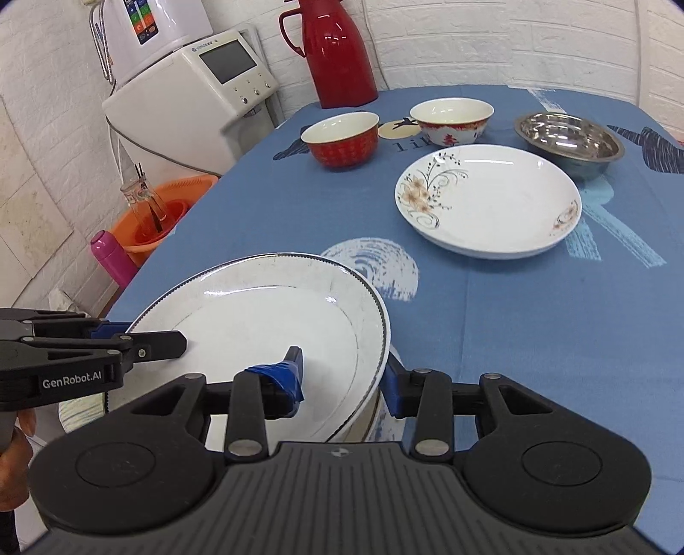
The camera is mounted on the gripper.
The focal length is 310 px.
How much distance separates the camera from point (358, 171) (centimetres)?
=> Depth: 40.6 centimetres.
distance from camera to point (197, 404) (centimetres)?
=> Around 7.6 centimetres.
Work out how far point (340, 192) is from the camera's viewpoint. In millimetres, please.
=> That's 379 millimetres.
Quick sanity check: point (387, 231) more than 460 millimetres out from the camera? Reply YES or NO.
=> NO
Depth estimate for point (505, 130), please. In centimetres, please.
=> That's 40.6 centimetres.
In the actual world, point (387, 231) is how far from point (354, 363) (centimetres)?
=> They're about 18.7 centimetres apart.
